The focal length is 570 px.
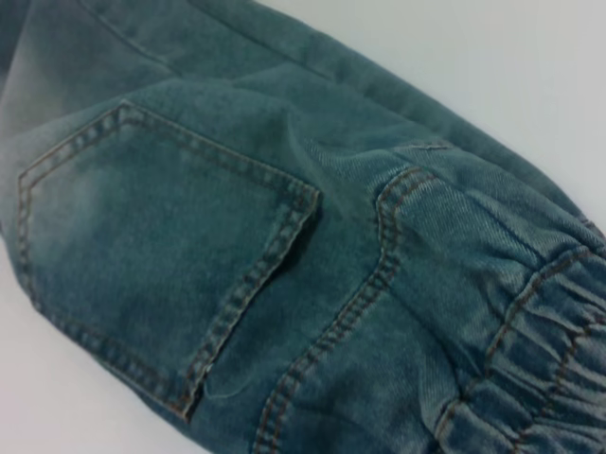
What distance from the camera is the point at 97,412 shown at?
0.837 ft

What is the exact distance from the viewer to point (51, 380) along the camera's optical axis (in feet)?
0.876

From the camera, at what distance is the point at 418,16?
31.6 cm

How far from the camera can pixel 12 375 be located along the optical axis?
0.892 feet

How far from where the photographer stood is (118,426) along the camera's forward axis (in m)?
0.251

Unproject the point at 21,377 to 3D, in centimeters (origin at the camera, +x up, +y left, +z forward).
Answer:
(-7.0, 13.5, 27.1)

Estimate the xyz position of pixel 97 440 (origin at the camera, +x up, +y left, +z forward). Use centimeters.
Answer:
(-9.1, 9.1, 24.9)

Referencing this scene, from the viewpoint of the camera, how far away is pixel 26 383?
26.9cm

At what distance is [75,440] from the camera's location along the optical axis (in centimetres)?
25.1

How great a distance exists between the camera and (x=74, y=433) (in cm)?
25.3

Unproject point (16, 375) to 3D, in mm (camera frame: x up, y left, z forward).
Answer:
(-69, 137, 272)

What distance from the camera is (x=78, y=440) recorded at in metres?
0.251
